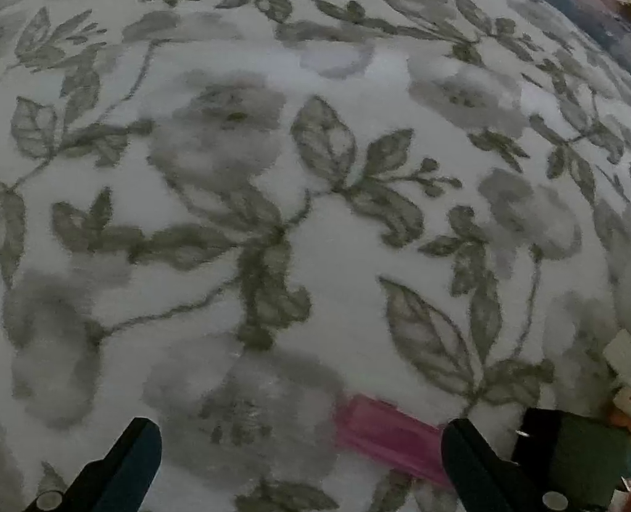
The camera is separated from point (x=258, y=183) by 5.8 in.
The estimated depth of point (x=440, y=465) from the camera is 4.7 in.
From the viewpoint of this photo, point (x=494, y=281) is 6.0 in away.
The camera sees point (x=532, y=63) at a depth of 8.5 in.
